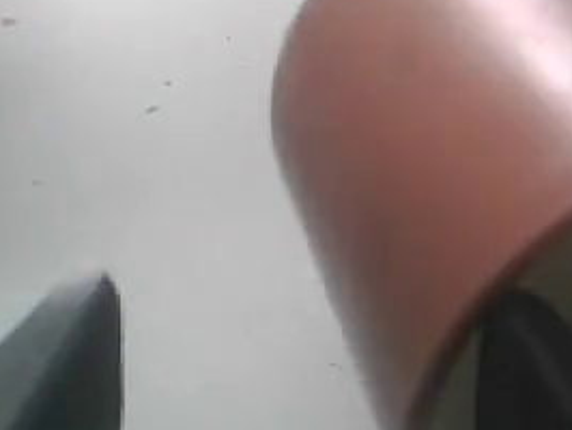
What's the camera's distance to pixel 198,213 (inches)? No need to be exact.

Roughly 17 inches

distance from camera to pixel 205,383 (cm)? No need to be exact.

Roughly 38 centimeters

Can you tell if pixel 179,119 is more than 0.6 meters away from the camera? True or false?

False

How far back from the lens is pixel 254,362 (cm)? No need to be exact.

Roughly 39 centimeters

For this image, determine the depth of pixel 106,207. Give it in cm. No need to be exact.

Roughly 42 centimeters

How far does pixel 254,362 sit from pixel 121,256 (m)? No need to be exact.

Roughly 0.07 meters

